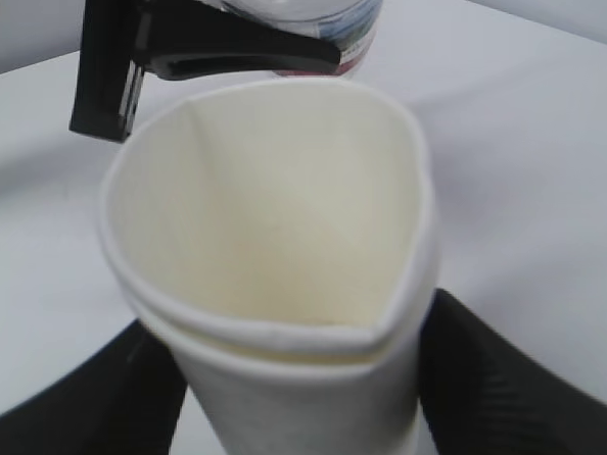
pixel (542, 102) depth from viewpoint: 35.7 cm.
closer: pixel (191, 291) or pixel (464, 172): Pixel (191, 291).
camera-to-pixel (168, 414) distance: 10.4 cm.
farther from lens, pixel (162, 412) or pixel (362, 72): Pixel (362, 72).
pixel (506, 18) distance from viewpoint: 48.7 cm.
real distance pixel (506, 18) to pixel (162, 412): 50.7 cm.
